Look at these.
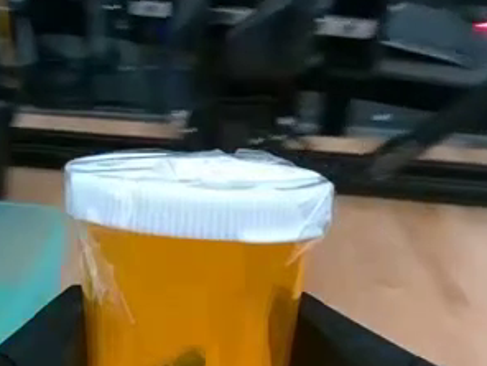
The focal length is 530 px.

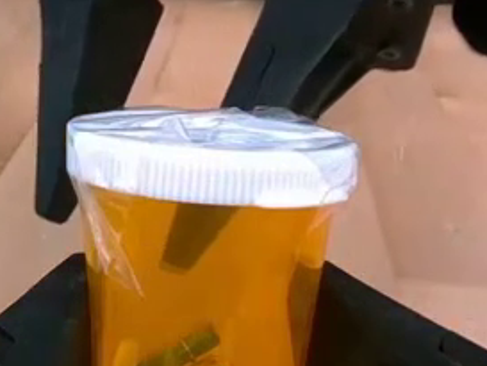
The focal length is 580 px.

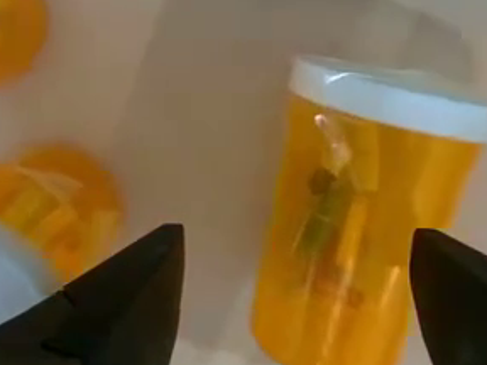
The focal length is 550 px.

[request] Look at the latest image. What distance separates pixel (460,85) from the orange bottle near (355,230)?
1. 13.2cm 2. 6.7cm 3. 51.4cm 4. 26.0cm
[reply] 2.
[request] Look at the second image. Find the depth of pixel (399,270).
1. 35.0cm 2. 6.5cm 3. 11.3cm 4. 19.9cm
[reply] 4.
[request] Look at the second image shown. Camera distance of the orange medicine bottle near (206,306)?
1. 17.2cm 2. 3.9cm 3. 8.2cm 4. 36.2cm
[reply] 3.
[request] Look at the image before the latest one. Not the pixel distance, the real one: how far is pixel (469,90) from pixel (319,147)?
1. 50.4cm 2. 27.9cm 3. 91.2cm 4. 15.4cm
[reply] 2.
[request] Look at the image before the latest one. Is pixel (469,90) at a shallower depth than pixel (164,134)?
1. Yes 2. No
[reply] 2.
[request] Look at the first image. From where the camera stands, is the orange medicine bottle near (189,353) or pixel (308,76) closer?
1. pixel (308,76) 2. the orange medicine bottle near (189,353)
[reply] 2.
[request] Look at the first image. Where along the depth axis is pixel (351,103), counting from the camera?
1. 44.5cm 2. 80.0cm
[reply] 2.
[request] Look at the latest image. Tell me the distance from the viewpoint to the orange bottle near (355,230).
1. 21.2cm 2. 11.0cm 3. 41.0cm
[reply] 2.
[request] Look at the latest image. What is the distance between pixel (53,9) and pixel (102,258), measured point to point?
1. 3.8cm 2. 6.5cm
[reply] 2.
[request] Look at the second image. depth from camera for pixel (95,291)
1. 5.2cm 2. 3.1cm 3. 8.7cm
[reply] 3.
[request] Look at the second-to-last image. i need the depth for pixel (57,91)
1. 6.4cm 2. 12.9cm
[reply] 2.
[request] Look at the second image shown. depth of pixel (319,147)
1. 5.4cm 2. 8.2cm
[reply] 2.
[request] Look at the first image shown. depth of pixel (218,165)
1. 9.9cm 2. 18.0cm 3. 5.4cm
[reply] 1.
